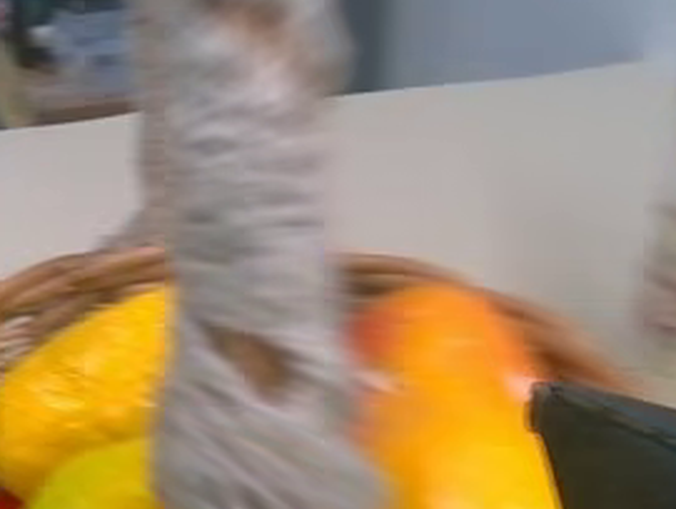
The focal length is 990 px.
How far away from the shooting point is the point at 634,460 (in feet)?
0.280

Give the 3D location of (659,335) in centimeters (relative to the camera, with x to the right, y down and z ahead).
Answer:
(10.7, 2.9, 35.9)

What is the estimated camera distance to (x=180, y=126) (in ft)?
0.258

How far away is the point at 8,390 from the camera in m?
0.236

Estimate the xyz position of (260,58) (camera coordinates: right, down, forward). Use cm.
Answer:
(-0.6, -1.5, 7.8)

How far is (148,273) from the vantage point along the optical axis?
0.267 metres

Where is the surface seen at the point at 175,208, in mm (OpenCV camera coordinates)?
(-13, -4, 80)

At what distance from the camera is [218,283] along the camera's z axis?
0.262ft

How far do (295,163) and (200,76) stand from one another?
1.0 centimetres

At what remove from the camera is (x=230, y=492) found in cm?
7.9

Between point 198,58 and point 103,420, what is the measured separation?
0.171m

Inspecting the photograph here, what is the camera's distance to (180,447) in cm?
8.1

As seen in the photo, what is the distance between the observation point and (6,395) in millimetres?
236

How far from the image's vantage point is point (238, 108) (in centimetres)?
7.8
